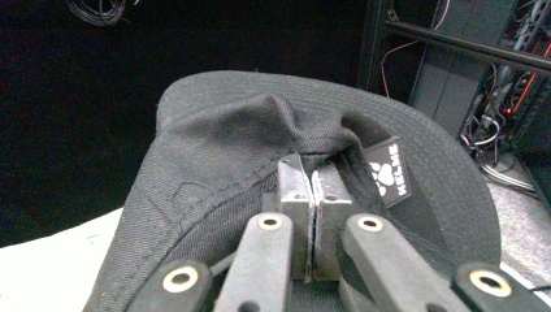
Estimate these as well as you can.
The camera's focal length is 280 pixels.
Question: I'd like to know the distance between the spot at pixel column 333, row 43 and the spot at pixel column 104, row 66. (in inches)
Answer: 35.3 inches.

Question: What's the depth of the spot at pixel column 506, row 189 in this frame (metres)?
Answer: 1.403 metres.

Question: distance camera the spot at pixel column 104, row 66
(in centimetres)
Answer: 89.2 centimetres.

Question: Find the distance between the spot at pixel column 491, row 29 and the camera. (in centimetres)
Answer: 96.6 centimetres.

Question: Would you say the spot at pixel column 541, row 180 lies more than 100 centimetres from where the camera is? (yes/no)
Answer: Yes.

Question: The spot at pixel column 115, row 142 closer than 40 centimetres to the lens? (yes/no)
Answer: No.

